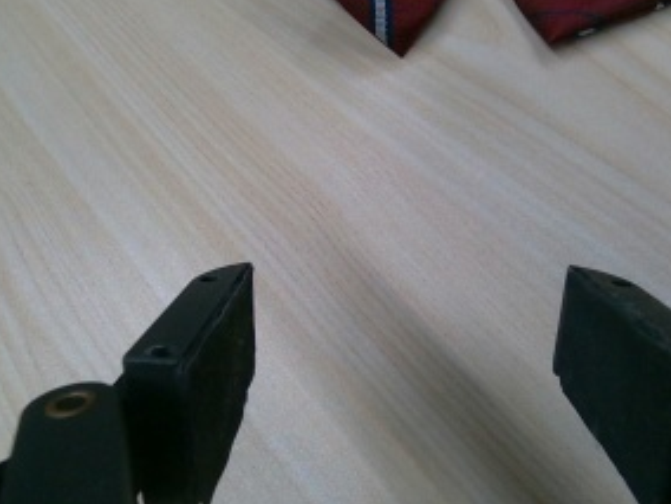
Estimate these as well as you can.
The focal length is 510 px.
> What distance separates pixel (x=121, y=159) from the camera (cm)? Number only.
17.7
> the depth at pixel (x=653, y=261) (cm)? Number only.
13.0
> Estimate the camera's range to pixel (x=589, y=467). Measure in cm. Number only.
11.8
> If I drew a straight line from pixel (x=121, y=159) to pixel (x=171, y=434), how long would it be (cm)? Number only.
13.2
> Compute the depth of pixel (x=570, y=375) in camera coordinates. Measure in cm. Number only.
9.2
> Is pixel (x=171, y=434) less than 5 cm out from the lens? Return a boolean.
False
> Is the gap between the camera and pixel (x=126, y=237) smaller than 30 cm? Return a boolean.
True
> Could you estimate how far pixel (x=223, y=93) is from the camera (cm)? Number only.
17.7
